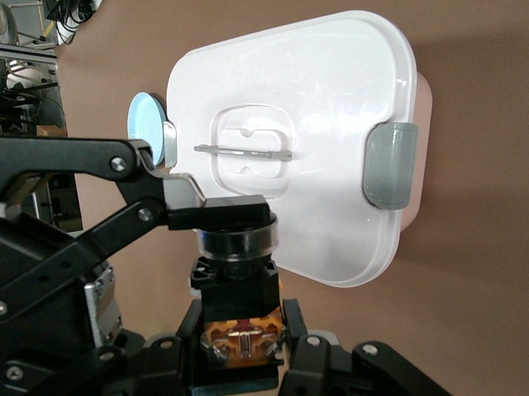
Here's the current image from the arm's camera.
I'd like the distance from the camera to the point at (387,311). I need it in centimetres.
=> 43.0 cm.
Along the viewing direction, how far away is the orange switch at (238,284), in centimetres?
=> 12.1 cm.
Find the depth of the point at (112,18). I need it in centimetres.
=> 86.7 cm.
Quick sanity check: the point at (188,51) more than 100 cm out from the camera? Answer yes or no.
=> No.
